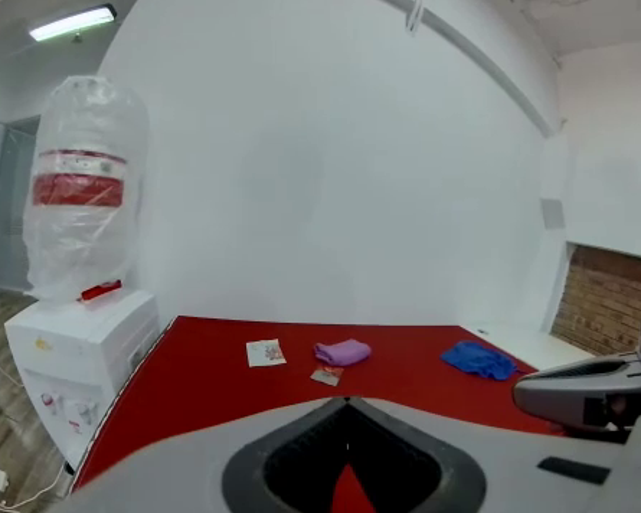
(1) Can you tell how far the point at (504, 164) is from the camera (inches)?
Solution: 34.0 in.
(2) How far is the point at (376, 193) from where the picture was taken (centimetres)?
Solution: 72.0 cm.
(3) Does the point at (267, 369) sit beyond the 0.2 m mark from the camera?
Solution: Yes.
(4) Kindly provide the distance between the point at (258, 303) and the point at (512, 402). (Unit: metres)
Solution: 0.785 m.
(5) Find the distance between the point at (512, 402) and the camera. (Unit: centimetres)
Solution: 34.7 cm.
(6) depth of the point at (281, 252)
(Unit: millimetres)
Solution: 670 mm.
